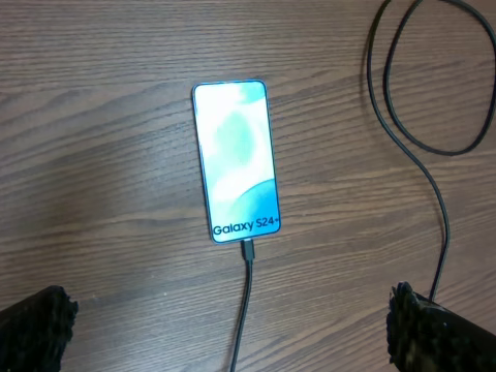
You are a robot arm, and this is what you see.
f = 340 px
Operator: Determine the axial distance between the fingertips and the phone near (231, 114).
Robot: I'd say 25.9 centimeters.
